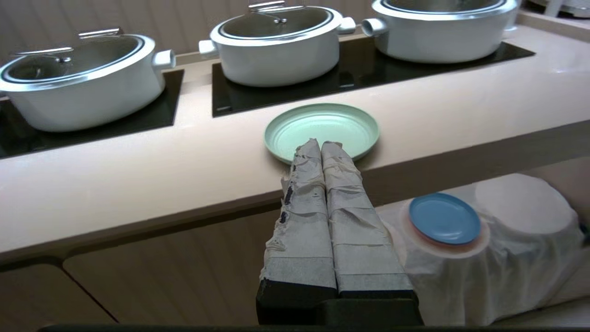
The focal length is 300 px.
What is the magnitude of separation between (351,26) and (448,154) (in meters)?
0.474

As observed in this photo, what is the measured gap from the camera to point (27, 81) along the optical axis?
0.593 m

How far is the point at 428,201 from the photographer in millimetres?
936

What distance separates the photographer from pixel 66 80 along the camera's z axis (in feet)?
1.934

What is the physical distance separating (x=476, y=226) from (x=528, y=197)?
24.0 cm

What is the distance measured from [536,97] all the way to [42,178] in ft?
3.143

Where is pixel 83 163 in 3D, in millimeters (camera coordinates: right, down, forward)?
(-405, -11, 568)

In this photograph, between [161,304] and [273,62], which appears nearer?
[161,304]

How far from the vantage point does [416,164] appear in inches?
19.13

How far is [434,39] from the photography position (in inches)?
27.71

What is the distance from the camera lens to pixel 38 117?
2.081 feet

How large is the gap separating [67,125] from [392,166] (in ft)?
2.223

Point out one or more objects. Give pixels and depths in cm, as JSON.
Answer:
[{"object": "plate", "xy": [322, 127], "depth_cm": 57.4}]

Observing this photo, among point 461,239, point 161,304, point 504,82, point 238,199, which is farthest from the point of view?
point 461,239

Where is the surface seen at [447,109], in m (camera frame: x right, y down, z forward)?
(0.300, -0.120, 0.591)

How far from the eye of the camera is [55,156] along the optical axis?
601 mm

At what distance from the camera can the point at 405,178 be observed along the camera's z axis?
1.634 feet

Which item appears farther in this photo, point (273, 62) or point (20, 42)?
point (20, 42)
